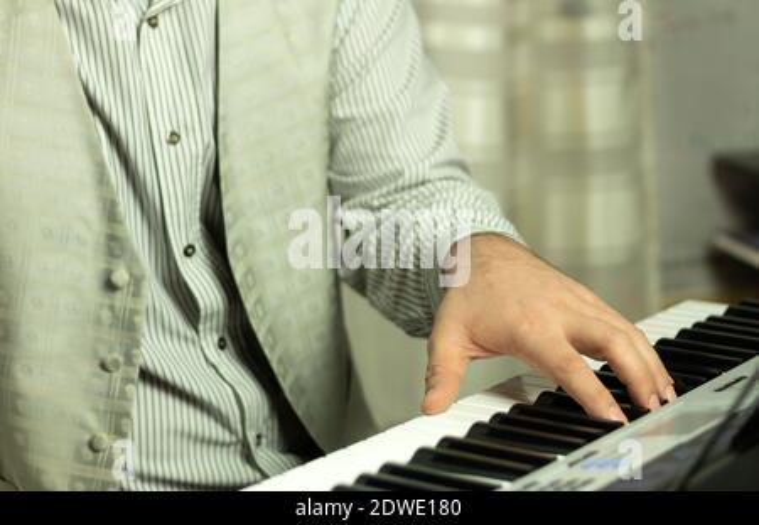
camera to the black key located at (436, 476) distance pls
I need it in metres.
about 1.40 meters

What's the camera's distance to point (311, 215) in metres?
about 1.91 meters

What distance is point (206, 324) from the camera at in metres?
about 1.82 meters

